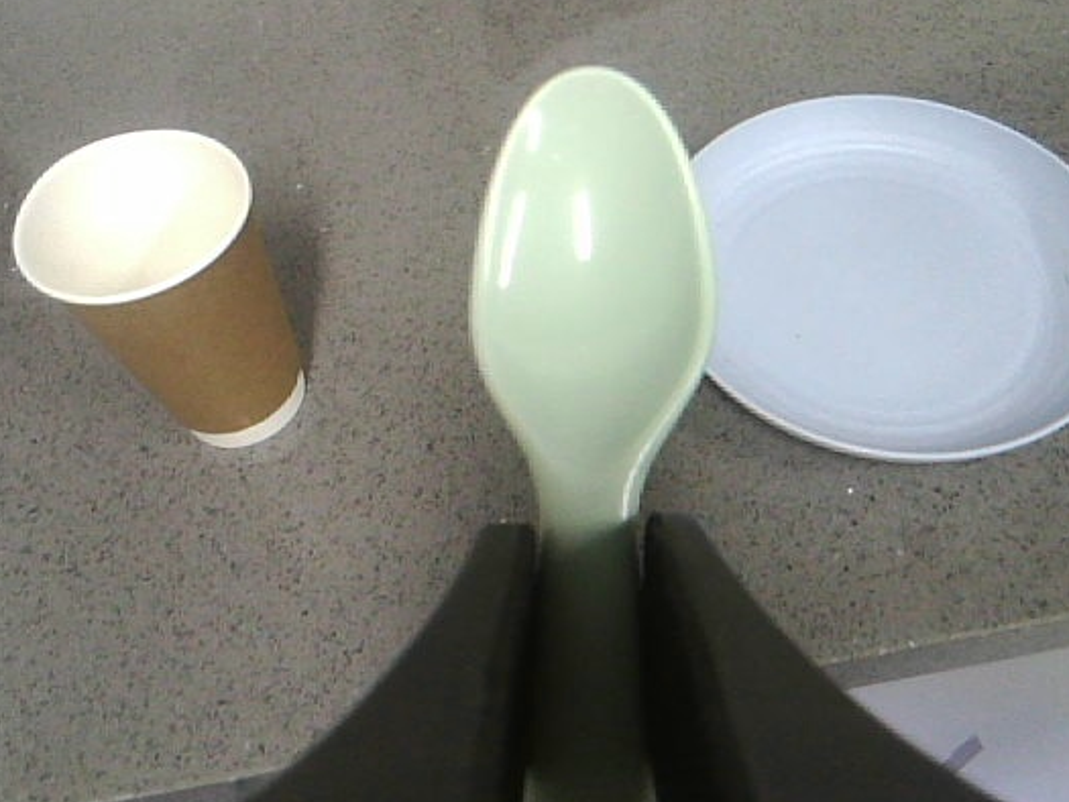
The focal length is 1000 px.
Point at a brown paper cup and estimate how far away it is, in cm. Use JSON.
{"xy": [159, 288], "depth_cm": 36.1}
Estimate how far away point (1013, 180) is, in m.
0.517
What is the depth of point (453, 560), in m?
0.431
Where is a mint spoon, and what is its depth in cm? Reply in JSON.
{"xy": [591, 288], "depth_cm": 13.2}
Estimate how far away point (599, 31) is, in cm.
63.4
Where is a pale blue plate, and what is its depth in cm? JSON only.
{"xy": [917, 279], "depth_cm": 49.5}
